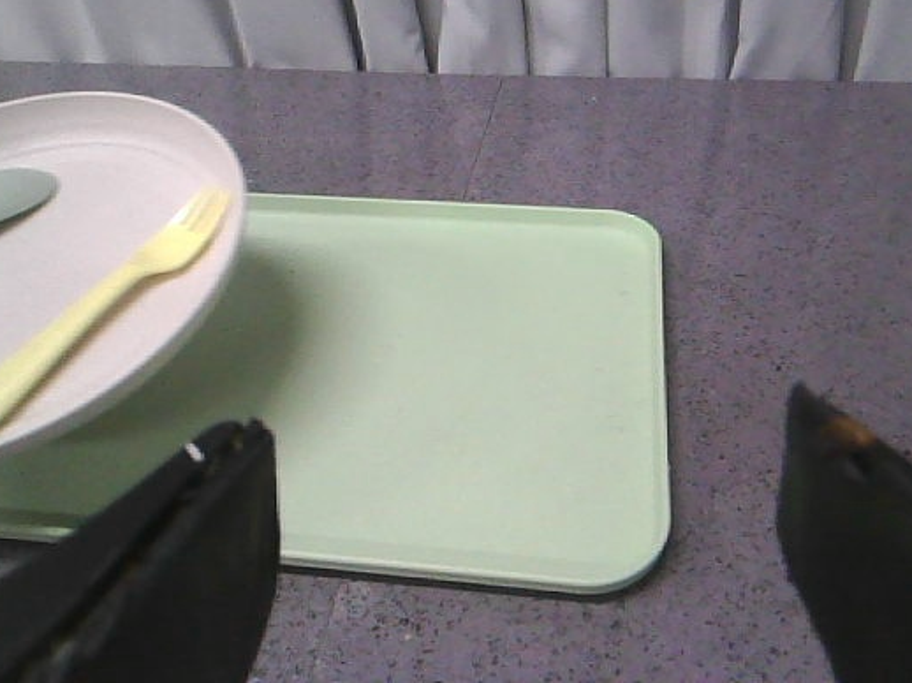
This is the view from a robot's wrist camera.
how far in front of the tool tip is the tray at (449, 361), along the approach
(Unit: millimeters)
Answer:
About 289 millimeters along the axis.
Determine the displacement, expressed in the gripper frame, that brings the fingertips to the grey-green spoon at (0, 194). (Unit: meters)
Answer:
Move the gripper 0.261 meters left, 0.063 meters down and 0.323 meters forward.
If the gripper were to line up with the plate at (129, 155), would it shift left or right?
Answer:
From what I can see, left.
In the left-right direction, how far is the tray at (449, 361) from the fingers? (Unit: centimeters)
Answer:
It comes to 3.3 centimeters left.
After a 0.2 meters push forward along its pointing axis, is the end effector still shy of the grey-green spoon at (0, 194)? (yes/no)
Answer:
Yes
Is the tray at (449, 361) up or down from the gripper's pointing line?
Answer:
In gripper coordinates, the vertical direction toward the tray at (449, 361) is down.
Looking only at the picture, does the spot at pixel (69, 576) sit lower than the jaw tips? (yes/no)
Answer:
Yes.
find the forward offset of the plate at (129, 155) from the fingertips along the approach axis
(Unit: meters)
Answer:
0.354 meters or so.
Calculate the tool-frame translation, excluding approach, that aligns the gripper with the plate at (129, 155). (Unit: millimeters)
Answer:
The alignment correction needed for the plate at (129, 155) in gripper coordinates is 207 millimeters left and 51 millimeters down.
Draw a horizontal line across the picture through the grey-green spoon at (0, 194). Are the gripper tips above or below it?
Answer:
In the picture, the gripper tips are below the grey-green spoon at (0, 194).
